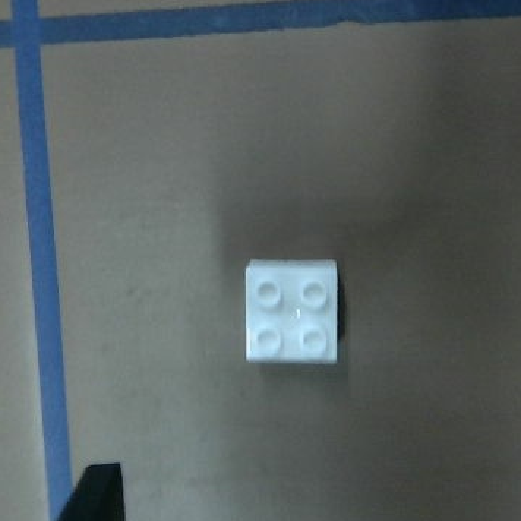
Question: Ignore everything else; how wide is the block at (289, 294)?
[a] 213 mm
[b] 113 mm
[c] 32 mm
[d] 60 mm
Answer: [c] 32 mm

